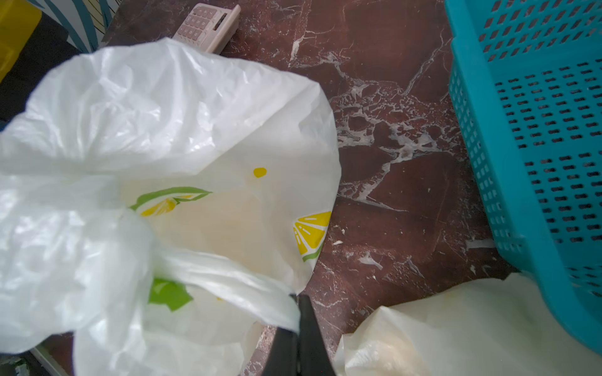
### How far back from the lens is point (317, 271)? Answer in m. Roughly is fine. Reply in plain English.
Roughly 0.25 m from the viewpoint.

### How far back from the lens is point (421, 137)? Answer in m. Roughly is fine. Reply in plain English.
Roughly 0.25 m from the viewpoint.

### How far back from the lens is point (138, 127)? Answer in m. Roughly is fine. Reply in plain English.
Roughly 0.09 m from the viewpoint.

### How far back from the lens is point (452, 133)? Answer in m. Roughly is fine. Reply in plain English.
Roughly 0.24 m from the viewpoint.

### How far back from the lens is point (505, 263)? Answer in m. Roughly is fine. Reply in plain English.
Roughly 0.21 m from the viewpoint.

